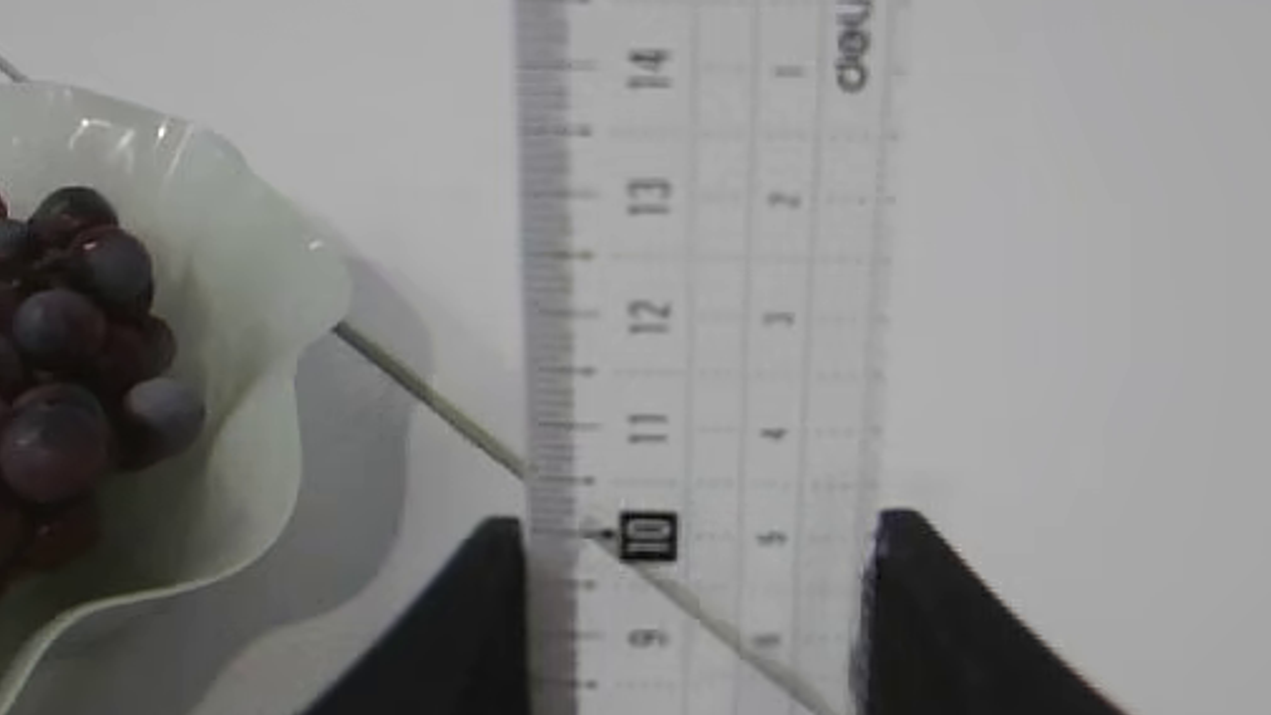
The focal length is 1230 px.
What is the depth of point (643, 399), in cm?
10.7
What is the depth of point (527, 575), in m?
0.108
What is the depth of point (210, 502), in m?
0.281
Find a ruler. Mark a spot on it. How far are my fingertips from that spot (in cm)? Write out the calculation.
Where the fingertips would meet: at (693, 549), depth ~ 12.1 cm
Ruler: at (713, 8), depth ~ 9.6 cm
Ahead = object depth - fingertip depth = 9.6 - 12.1 = -2.5 cm
Right of the fingertips ~ 0.2 cm
Down from the fingertips ~ -4.7 cm
Distance = sqrt(ahead**2 + right**2 + down**2) = sqrt((-2.5)**2 + 0.2**2 + (-4.7)**2) = 5.3 cm
